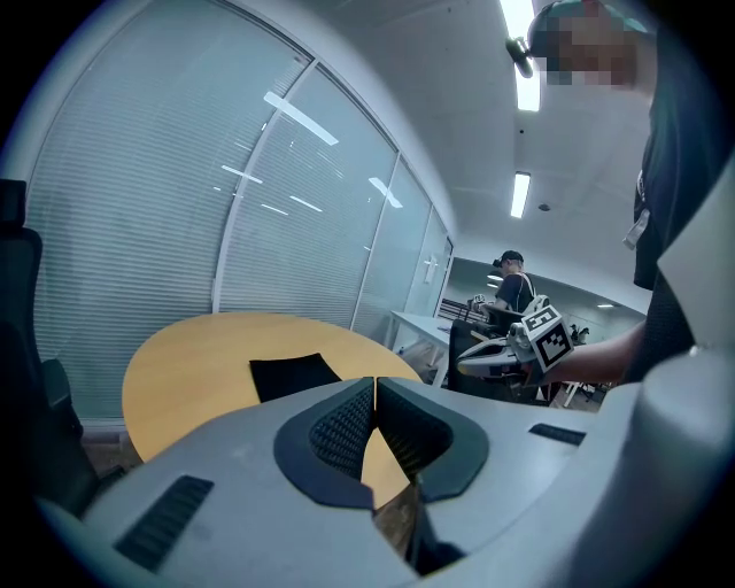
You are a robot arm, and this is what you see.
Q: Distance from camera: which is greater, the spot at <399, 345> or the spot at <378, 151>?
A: The spot at <399, 345>
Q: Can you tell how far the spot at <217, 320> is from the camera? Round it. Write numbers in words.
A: Sixty-one centimetres
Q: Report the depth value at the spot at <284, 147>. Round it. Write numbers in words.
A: Seventy-one centimetres
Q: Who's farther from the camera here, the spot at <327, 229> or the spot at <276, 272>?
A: The spot at <327, 229>
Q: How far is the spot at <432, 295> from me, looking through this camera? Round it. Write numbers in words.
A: Three hundred forty-seven centimetres
